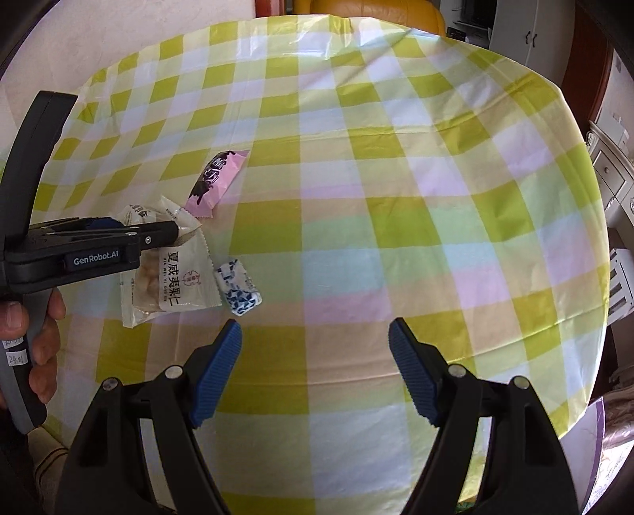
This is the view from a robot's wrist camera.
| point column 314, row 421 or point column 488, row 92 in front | point column 314, row 421 |
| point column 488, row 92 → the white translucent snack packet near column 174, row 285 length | 384 millimeters |
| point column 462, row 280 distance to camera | 165 millimeters |
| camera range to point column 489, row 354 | 133 millimeters |
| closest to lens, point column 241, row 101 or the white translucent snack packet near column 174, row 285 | the white translucent snack packet near column 174, row 285 |
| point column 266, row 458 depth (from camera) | 104 millimeters |
